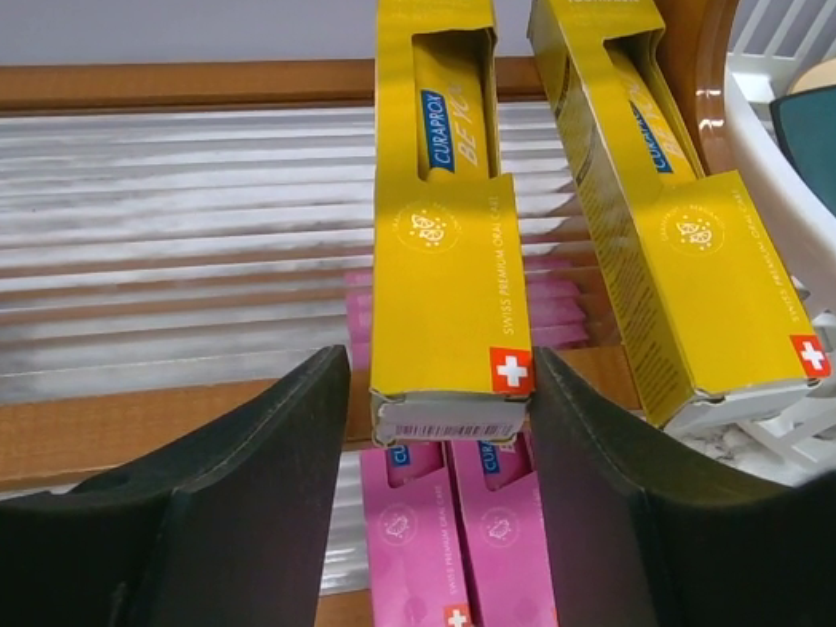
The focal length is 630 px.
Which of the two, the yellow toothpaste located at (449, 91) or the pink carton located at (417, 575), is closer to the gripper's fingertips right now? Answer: the yellow toothpaste
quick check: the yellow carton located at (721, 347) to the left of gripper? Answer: no
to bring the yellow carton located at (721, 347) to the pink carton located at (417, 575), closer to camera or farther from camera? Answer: farther
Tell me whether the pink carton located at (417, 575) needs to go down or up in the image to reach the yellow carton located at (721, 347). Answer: up
